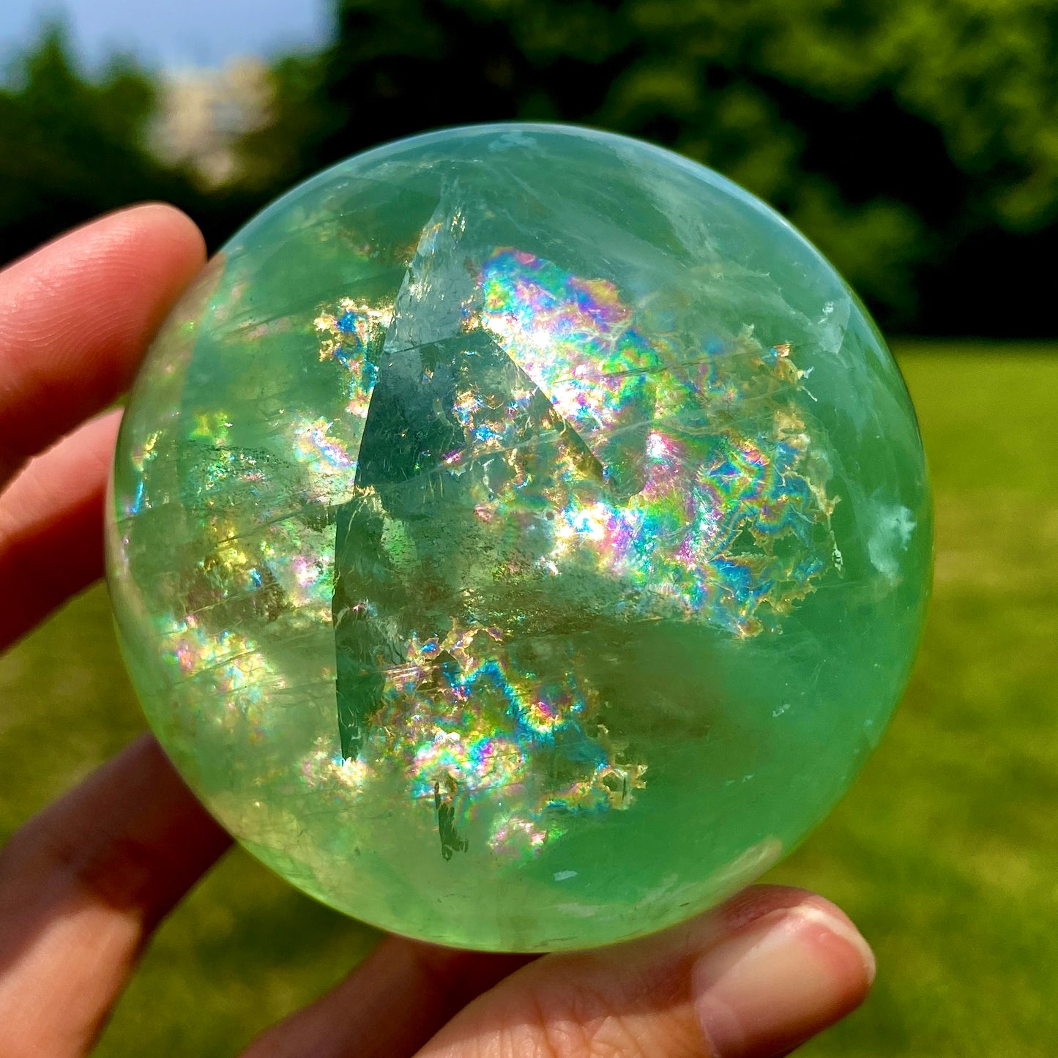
- Teleop here, how wide is the green fluorite sphere located at (520,537) so I can set the jaws?
- Approx. 7.0 centimetres
